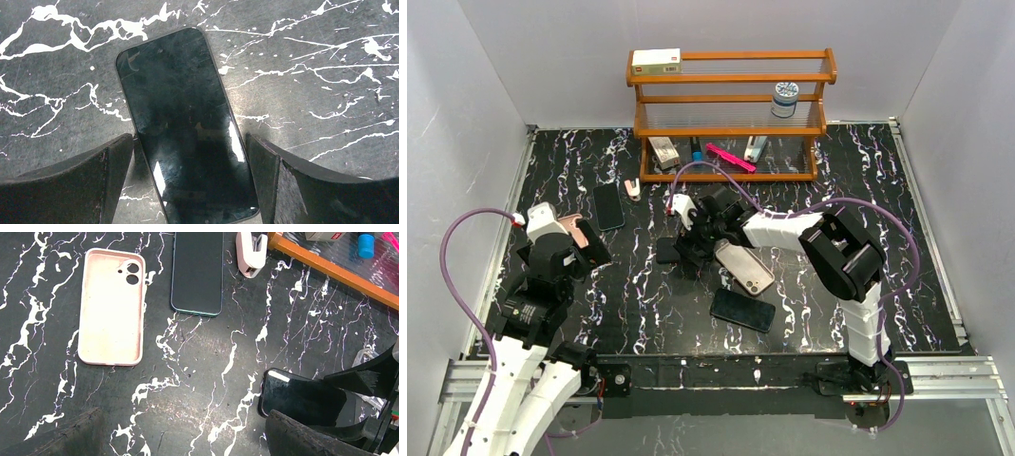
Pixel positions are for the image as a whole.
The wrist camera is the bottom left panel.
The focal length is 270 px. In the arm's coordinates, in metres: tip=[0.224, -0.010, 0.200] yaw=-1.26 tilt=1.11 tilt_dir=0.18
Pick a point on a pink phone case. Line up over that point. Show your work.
Pink phone case: pixel (111, 307)
Where the gripper would land: (148, 430)
Error right in the image ≈ -0.053 m
Error up in the image ≈ 0.153 m
Image right, in the arm's axes = (cos(yaw), sin(yaw)) = (cos(-1.26), sin(-1.26)) = (0.306, -0.952)
Image up, in the arm's axes = (-sin(yaw), cos(yaw)) = (0.952, 0.306)
Move = error right × image right + error up × image up = -0.053 × (0.306, -0.952) + 0.153 × (0.952, 0.306) = (0.129, 0.097) m
New position = tip + move = (0.224, -0.010) + (0.129, 0.097) = (0.353, 0.087) m
Length of the move = √(0.129² + 0.097²) = 0.161 m
Already lined up (within 0.02 m)? 0.161 ≥ 0.02, so no
